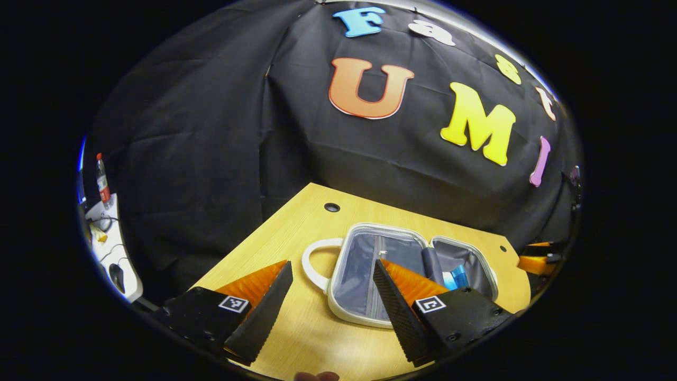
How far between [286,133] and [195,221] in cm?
58.7

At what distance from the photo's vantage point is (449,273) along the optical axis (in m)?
0.330

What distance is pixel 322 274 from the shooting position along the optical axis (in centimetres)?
30.8

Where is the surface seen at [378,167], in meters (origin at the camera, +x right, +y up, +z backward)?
(0.156, 0.110, -0.602)

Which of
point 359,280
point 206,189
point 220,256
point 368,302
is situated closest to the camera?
point 368,302

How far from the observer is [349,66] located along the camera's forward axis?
461 millimetres

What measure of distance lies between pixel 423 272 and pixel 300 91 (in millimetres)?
767

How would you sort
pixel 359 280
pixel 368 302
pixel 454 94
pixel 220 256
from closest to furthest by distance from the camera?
pixel 368 302
pixel 359 280
pixel 454 94
pixel 220 256

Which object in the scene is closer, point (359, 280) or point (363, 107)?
point (359, 280)

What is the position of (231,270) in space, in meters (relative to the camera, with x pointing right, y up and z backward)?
(-0.203, -0.170, -0.252)

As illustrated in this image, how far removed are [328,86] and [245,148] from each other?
0.429 m

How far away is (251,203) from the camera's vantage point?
2.361 ft

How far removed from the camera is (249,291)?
3.24 inches

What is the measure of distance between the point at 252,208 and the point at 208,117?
50.4 centimetres

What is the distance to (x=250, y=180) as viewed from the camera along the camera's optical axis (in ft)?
2.208

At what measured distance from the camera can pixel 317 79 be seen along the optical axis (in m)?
0.508

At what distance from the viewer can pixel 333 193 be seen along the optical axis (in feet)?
2.143

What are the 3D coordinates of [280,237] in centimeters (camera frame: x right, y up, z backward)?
(-13.5, -12.1, -38.1)

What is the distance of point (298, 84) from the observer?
1.724 feet

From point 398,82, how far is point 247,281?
694 mm

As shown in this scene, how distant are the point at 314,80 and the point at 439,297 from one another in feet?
2.399

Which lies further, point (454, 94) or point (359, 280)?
point (454, 94)
